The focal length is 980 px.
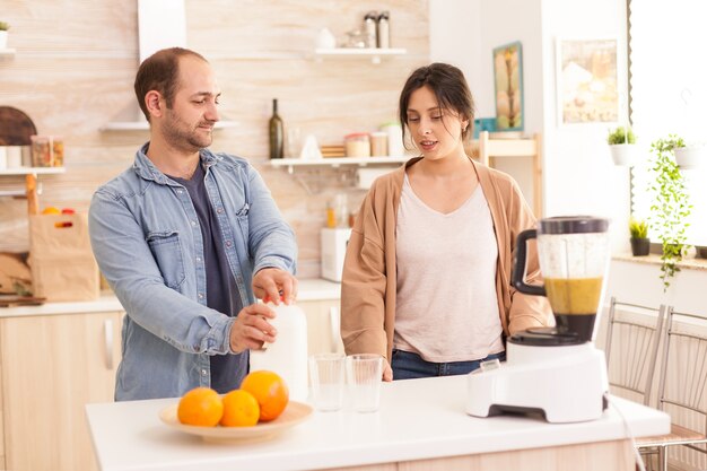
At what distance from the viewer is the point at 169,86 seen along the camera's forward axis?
90.5 inches

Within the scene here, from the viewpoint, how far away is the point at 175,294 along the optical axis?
211 cm

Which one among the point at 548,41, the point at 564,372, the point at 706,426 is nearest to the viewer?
the point at 564,372

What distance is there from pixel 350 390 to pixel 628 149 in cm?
254

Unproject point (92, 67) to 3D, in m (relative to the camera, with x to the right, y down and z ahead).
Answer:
(-1.22, -0.78, 4.56)

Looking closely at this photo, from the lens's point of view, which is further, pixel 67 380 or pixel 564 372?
pixel 67 380

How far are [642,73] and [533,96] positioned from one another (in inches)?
19.3

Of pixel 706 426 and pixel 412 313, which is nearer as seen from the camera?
pixel 412 313

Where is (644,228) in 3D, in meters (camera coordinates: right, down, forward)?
(1.25, -0.03, 4.23)

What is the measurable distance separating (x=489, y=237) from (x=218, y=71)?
8.24 ft

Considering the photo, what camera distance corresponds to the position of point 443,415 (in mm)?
1914

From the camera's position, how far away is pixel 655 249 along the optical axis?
427cm

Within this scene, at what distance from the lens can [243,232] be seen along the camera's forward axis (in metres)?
2.40

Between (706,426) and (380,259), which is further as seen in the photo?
(706,426)

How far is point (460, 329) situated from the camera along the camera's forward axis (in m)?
2.50

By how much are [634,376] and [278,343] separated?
2.33 meters

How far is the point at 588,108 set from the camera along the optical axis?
4336mm

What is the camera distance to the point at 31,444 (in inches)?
158

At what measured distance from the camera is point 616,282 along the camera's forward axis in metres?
4.29

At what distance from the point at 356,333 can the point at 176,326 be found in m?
0.61

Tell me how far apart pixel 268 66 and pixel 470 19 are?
106 cm

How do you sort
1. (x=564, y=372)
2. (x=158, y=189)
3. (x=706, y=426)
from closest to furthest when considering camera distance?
(x=564, y=372) < (x=158, y=189) < (x=706, y=426)

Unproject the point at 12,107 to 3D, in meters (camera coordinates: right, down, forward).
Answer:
(-1.55, -0.58, 4.47)
